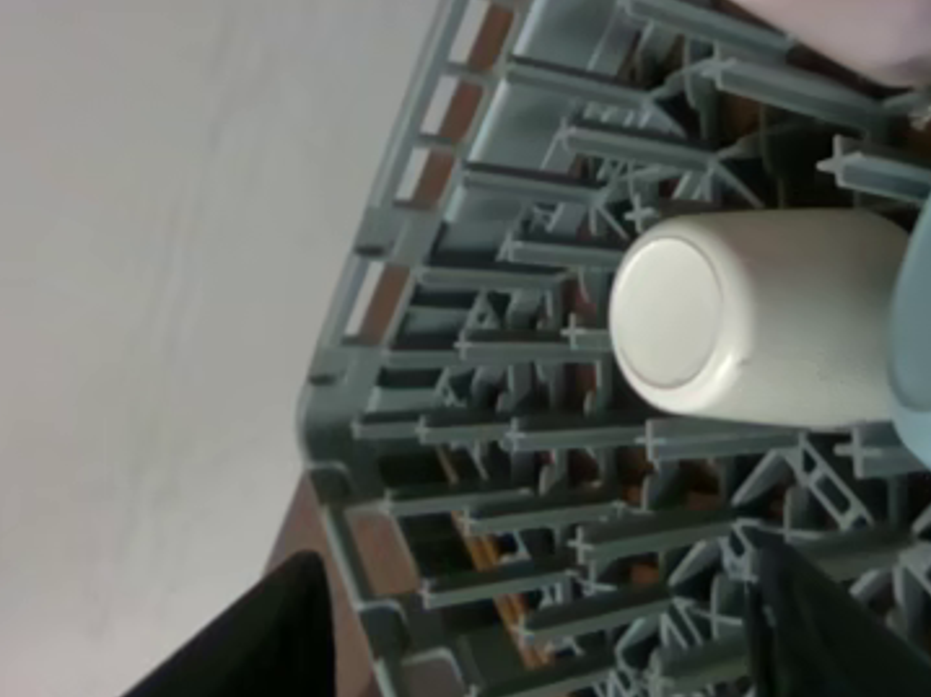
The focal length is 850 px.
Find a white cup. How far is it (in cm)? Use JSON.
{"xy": [750, 299], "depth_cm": 22.5}
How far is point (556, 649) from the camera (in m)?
0.425
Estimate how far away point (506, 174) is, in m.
0.382
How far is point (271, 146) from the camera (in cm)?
53.4
